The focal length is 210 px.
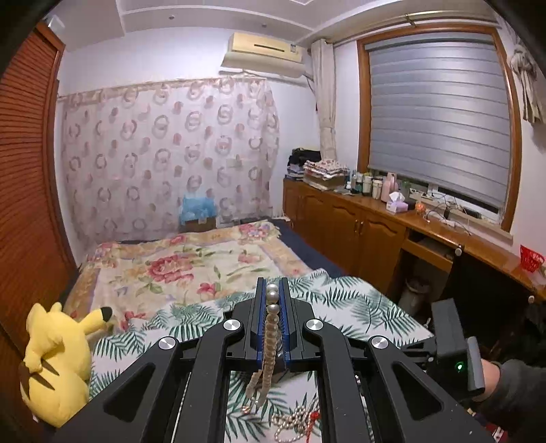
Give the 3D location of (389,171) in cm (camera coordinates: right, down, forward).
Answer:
(106.3, -55.4, 164.7)

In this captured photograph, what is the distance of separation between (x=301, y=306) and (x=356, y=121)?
2186 millimetres

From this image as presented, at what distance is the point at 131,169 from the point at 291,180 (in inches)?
66.08

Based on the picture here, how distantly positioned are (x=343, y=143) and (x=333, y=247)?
3.646 ft

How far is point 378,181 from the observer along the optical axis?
1.59m

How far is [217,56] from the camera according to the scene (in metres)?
1.51

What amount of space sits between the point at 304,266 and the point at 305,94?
2068 millimetres

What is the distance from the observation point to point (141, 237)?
72.39 inches

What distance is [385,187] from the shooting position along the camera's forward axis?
4.813 ft

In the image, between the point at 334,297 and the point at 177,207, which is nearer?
the point at 334,297

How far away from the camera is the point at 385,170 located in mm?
1689

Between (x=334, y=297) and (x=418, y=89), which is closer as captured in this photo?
(x=334, y=297)

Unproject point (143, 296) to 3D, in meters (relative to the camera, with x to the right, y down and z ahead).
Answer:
(-0.602, 0.300, 0.808)

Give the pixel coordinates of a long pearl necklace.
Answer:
[269,344]

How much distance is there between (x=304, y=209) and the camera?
83.62 inches

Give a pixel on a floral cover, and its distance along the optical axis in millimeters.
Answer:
(177, 262), 1106 millimeters

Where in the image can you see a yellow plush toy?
(57, 357)

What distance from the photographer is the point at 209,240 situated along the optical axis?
4.435 feet

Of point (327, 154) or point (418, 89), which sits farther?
point (327, 154)

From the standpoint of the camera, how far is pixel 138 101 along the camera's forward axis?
136.4 cm
